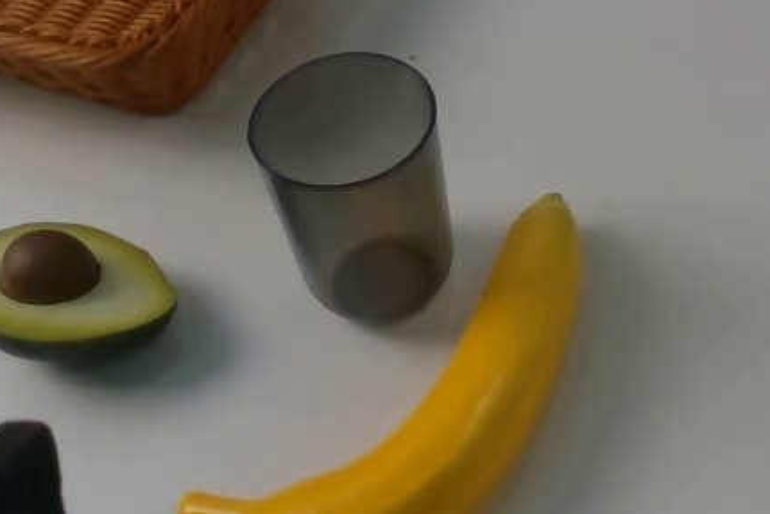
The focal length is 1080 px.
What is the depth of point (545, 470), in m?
0.386
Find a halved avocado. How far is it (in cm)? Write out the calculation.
Pixel: (113, 314)
Opposite edges: (59, 224), (59, 359)
Apparent size = 359 − 224 = 135 px
Real size ≈ 5.0 cm
Distance = focal length × real size / apparent size = 1080 × 5.0 / 135 = 40.0 cm
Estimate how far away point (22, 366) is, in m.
0.439
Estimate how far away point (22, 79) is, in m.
0.551
